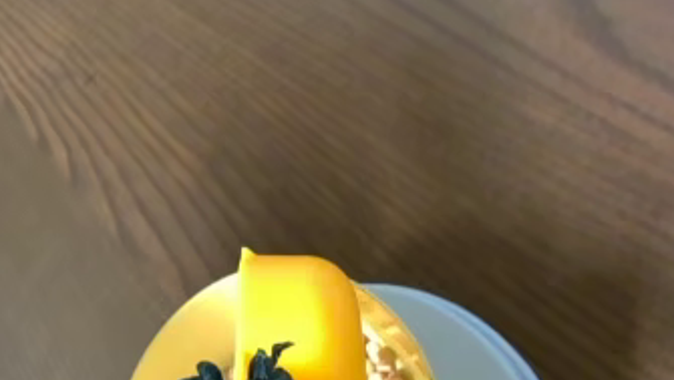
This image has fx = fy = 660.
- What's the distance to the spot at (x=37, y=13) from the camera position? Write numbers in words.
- fifty-four centimetres
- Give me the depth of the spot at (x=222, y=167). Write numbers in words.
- thirty-seven centimetres
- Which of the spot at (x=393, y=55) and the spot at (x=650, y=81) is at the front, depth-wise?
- the spot at (x=650, y=81)
